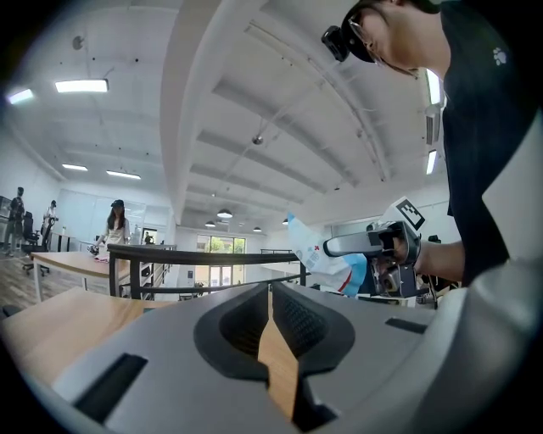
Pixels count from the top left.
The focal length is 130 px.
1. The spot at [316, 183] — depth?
I'd estimate 5.39 m.
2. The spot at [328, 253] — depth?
I'd estimate 0.17 m.
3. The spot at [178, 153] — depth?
I'd estimate 1.41 m.
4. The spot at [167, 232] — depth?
I'd estimate 4.08 m.
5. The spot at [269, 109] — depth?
I'd estimate 2.22 m.
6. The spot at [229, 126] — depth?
I'd estimate 2.67 m.
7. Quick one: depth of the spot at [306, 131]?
Approximately 2.75 m.
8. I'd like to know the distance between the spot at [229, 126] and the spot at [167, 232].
About 4.29 m apart.
